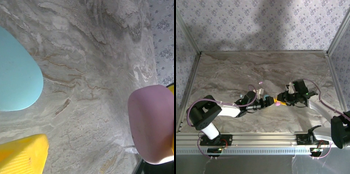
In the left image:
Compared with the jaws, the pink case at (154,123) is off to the right.
